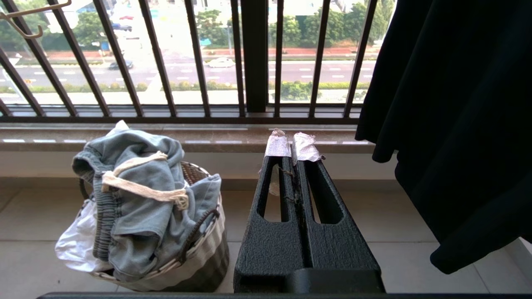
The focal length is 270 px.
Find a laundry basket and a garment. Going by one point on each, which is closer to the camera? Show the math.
Laundry basket: pixel (193, 273), depth ≈ 67.5 cm
Garment: pixel (144, 227), depth ≈ 56.9 cm
Depths: 56.9 < 67.5
Closer: garment
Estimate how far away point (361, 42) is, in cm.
81.1
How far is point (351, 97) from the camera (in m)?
0.939
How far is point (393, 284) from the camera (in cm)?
89.7
